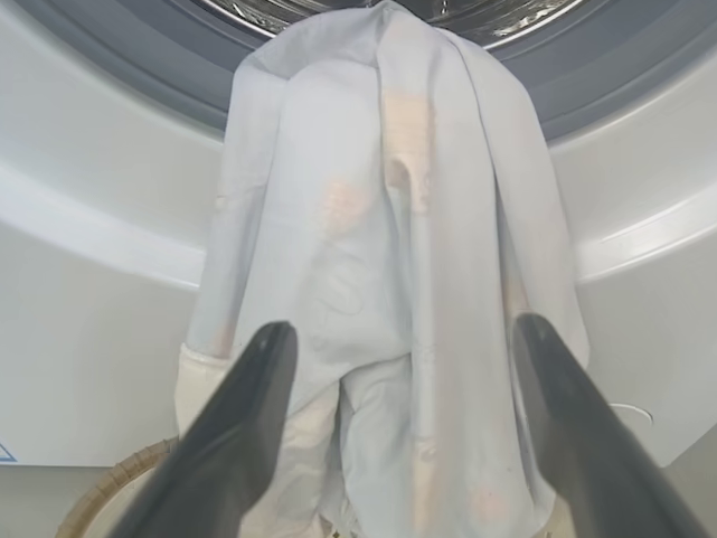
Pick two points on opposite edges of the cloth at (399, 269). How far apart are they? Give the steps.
Real span ≈ 23.4 cm
Edges: (349, 536), (445, 33)
Span in the image = sqrt((445 - 349)^2 + (536 - 33)^2) = 512 px
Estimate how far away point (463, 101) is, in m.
0.21
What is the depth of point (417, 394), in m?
0.23
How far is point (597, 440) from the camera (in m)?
0.07
